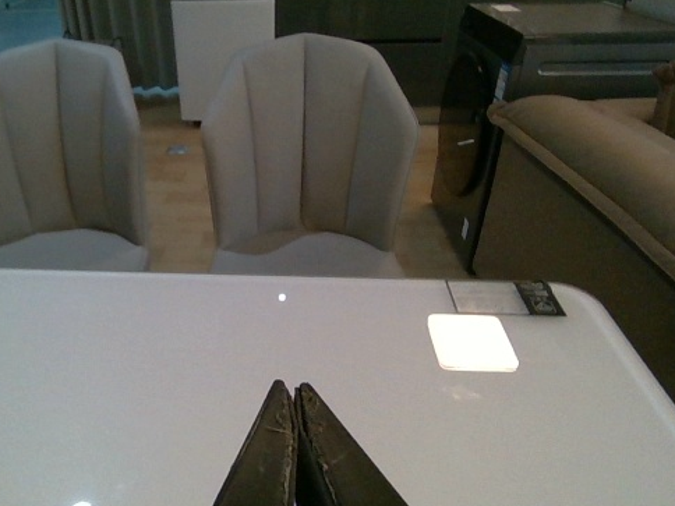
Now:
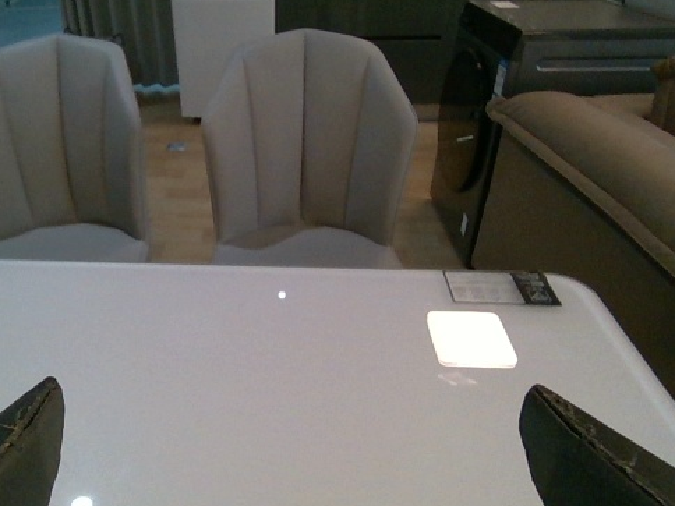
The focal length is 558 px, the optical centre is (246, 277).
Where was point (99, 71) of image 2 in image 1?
[98, 76]
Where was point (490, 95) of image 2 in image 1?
[491, 99]
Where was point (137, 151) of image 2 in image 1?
[136, 156]
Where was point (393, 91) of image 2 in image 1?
[394, 96]
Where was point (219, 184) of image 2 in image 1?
[219, 190]
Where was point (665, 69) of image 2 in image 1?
[668, 73]
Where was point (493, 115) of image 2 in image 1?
[494, 119]
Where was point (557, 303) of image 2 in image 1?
[561, 313]
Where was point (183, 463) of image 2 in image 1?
[181, 479]
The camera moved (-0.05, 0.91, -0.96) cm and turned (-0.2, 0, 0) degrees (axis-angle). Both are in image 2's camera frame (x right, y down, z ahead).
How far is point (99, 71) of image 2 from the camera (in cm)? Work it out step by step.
In image 1: (98, 76)
Lens distortion: small
With the camera's turn undone = (98, 76) rotated by (0.2, 0, 0) degrees = (98, 74)
Parallax in y = 74 − 71 = 3 px, too small to triangulate
Depth ≈ 112.5 cm
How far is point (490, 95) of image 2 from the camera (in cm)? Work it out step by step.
In image 1: (491, 99)
Lens distortion: small
With the camera's turn undone = (491, 99) rotated by (0.2, 0, 0) degrees = (491, 97)
Parallax in y = 97 − 95 = 2 px, too small to triangulate
Depth ≈ 179.2 cm
